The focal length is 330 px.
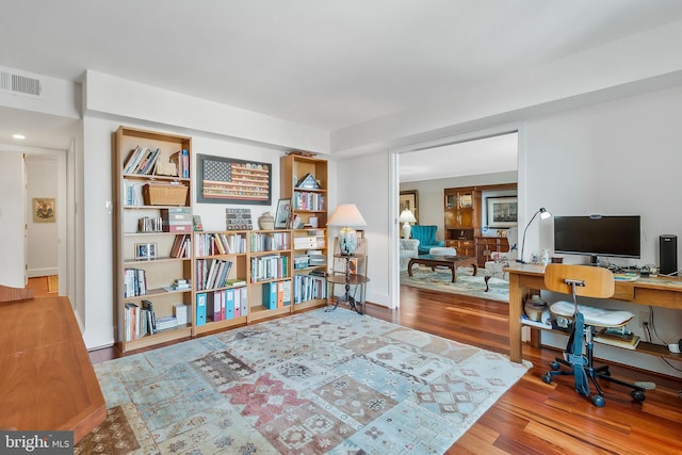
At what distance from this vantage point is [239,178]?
3975 millimetres

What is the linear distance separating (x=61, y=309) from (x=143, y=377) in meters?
1.25

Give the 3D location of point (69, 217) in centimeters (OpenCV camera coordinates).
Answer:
(-336, -12, 404)

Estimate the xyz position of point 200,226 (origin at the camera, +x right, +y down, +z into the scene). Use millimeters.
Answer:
(-1517, -12, 3533)

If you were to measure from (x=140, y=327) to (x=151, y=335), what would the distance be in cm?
13

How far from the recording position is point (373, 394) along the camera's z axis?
85.5 inches

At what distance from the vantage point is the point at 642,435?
179 centimetres

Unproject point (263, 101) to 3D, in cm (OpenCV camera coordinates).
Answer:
(-82, -134, 347)

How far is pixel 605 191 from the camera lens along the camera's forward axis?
2.65 meters

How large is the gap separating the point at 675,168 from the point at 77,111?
4.91 metres

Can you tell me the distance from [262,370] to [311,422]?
2.53ft

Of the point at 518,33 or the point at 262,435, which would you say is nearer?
the point at 262,435

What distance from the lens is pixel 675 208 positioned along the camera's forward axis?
2367 millimetres

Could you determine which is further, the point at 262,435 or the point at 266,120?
the point at 266,120

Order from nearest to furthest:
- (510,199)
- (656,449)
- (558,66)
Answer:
(656,449) → (558,66) → (510,199)

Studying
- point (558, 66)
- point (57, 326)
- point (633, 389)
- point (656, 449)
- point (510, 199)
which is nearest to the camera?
point (57, 326)

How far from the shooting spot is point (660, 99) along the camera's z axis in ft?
7.96

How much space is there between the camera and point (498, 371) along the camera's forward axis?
251 centimetres

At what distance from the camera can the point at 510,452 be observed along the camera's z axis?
166 centimetres

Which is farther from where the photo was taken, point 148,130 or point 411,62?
point 148,130

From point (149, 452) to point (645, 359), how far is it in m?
3.41

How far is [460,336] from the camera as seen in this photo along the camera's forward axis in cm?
327

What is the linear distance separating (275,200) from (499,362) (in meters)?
3.09
